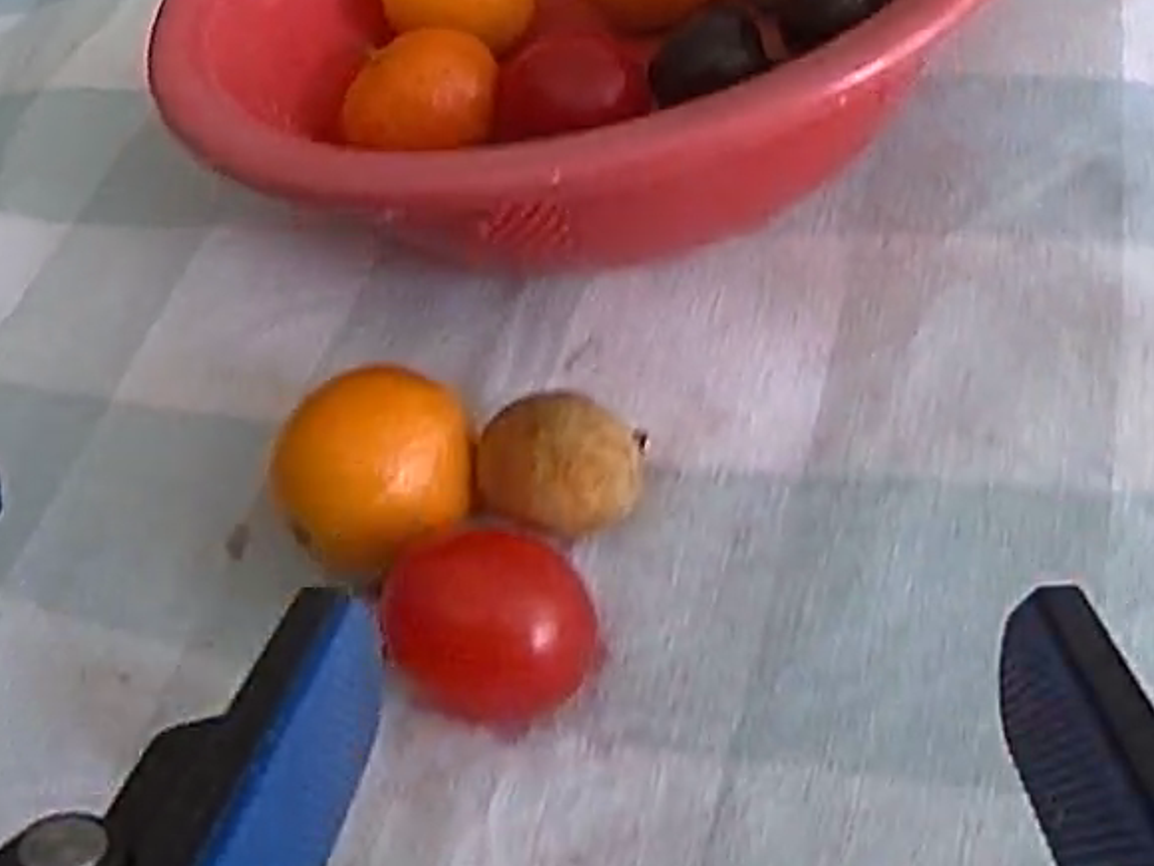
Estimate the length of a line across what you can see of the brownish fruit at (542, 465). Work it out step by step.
True size: about 2.9 cm
Edges: (474, 465), (645, 465)
Size in the image = 645 - 474 = 171 px
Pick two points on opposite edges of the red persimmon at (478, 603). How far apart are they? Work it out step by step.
True size: about 3.2 cm
Edges: (445, 534), (534, 721)
Size in the image = sqrt((534 - 445)^2 + (721 - 534)^2) = 207 px
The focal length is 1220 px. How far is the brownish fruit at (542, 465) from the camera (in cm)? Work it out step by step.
Depth = focal length * true size / size in the image = 1220 * 2.9 / 171 = 20.7 cm
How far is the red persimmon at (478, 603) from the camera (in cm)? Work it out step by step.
Depth = focal length * true size / size in the image = 1220 * 3.2 / 207 = 18.9 cm
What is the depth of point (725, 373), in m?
0.23
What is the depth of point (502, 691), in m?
0.18
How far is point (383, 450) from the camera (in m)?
0.20
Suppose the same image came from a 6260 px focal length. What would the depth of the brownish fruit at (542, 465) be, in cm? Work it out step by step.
Depth = focal length * true size / size in the image = 6260 * 2.9 / 171 = 106.2 cm
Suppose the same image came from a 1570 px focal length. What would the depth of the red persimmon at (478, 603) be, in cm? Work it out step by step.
Depth = focal length * true size / size in the image = 1570 * 3.2 / 207 = 24.3 cm
